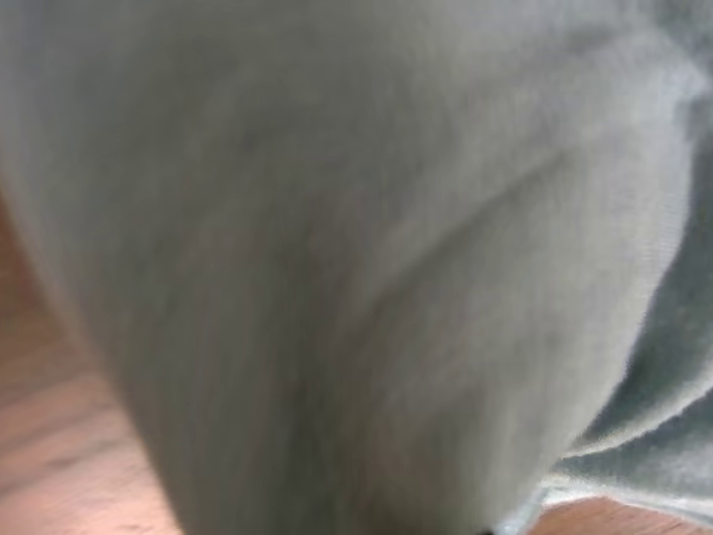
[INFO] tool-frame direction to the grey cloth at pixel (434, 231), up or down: up
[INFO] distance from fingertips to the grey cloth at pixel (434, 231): 5 cm
